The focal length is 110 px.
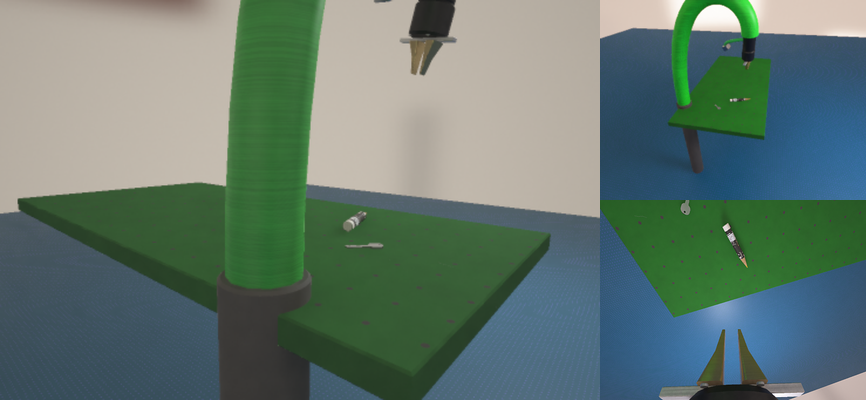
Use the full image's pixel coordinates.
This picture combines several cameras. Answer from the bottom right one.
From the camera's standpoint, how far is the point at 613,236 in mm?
732

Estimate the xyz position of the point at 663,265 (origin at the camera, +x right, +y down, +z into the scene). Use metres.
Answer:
(-0.191, -0.094, 0.304)

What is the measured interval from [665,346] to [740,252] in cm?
144.5

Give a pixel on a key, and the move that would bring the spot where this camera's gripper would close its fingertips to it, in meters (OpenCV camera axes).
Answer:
[685, 207], offset (-0.105, -0.245, 0.127)

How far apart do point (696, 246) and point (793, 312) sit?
1.48 meters

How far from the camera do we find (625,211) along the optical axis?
0.781 feet

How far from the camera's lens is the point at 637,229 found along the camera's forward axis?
0.26 metres

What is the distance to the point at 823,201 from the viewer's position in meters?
0.30

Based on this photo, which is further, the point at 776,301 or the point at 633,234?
the point at 776,301

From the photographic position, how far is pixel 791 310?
1428mm

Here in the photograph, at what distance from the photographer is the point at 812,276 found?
122.3cm

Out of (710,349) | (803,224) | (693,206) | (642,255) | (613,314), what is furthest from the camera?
(710,349)

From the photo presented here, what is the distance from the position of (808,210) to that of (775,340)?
1668mm

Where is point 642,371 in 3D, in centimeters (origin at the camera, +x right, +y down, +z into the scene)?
(-116.4, 92.7, 143.8)

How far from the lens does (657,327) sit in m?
1.15

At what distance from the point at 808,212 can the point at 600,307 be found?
1.50 meters

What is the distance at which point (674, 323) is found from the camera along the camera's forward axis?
1167 millimetres

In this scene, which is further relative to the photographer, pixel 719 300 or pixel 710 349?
pixel 710 349

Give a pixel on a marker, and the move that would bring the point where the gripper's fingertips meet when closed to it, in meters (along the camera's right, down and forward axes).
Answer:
(734, 243), offset (0.007, -0.187, 0.171)
